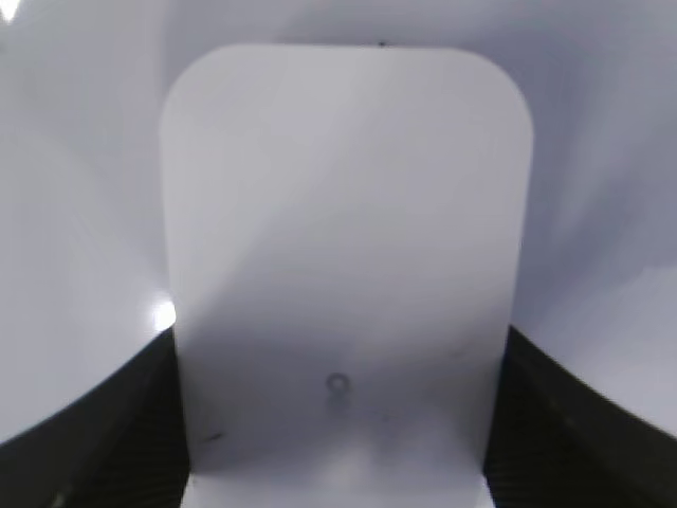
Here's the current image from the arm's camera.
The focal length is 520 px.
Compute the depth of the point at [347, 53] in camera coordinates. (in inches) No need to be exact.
3 in

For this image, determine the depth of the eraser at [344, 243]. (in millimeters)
90 mm

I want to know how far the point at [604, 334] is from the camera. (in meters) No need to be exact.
0.14 m

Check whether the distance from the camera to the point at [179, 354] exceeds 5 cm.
yep

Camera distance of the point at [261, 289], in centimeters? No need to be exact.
9 cm

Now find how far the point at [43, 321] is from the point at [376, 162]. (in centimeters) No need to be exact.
12 cm

